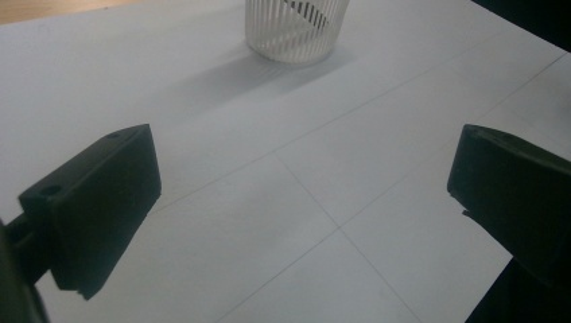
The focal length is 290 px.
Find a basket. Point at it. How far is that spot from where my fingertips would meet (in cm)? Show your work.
Where the fingertips would meet: pixel (298, 149), depth ~ 10.8 cm
Basket: pixel (296, 32), depth ~ 31.8 cm
Ahead = object depth - fingertip depth = 31.8 - 10.8 = 21.0 cm
Right of the fingertips ~ 0.8 cm
Down from the fingertips ~ -13.6 cm
Distance = sqrt(ahead**2 + right**2 + down**2) = sqrt(21.0**2 + 0.8**2 + (-13.6)**2) = 25.0 cm
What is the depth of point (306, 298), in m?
0.207
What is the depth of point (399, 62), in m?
0.399
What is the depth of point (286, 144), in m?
0.285
